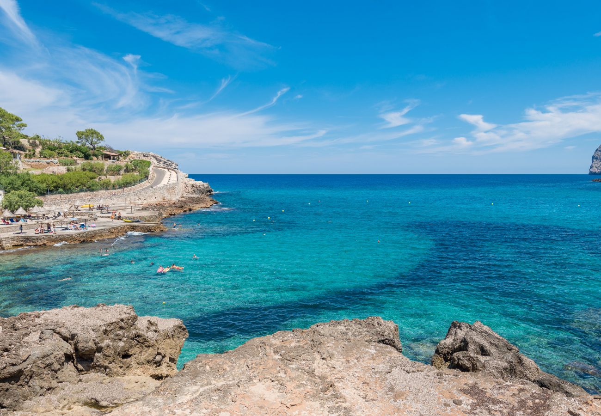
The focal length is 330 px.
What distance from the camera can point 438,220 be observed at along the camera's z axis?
65.5 metres

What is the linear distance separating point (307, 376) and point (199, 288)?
1810 centimetres

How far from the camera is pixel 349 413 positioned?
11469 mm

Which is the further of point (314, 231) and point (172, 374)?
point (314, 231)

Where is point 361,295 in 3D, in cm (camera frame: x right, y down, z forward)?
(512, 728, 2784)

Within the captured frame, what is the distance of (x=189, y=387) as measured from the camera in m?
12.7

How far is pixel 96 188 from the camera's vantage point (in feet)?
229

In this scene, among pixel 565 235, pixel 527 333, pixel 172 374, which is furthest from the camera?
pixel 565 235

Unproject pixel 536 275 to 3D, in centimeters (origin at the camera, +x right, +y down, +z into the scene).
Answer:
(2261, 643, 3186)

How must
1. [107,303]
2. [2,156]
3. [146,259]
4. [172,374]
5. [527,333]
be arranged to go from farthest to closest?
[2,156], [146,259], [107,303], [527,333], [172,374]

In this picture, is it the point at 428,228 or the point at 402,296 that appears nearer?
the point at 402,296

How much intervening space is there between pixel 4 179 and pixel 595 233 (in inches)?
3614

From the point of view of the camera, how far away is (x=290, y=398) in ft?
39.5

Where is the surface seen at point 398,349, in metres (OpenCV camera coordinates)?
(5.02, 7.24, 17.03)

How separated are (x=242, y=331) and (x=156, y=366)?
7276 millimetres

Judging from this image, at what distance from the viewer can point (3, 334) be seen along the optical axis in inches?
504

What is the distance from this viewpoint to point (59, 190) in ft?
202

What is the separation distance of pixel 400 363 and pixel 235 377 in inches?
281

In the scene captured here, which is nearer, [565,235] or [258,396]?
[258,396]

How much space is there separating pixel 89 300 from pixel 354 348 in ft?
70.0

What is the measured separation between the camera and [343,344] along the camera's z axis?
638 inches

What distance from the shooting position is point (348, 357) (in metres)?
15.0

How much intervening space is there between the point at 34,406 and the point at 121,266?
24.9 m
